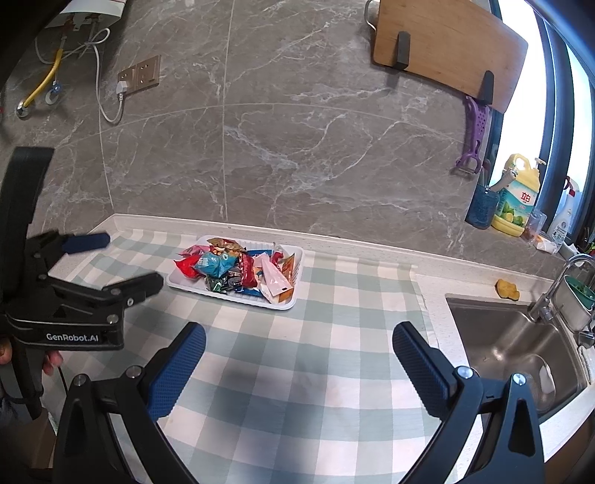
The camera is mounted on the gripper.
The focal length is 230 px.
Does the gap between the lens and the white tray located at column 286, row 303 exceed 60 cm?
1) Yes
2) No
2)
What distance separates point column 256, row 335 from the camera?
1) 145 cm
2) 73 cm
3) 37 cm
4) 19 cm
3)
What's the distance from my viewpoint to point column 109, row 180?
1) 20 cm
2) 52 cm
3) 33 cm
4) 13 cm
2)
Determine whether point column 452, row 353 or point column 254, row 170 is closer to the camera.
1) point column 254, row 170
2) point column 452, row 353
2)
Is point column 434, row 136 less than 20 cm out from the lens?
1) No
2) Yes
1)
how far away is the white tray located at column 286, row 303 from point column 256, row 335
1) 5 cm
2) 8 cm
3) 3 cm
2)
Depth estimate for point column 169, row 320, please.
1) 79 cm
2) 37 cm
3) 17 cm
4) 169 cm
2)
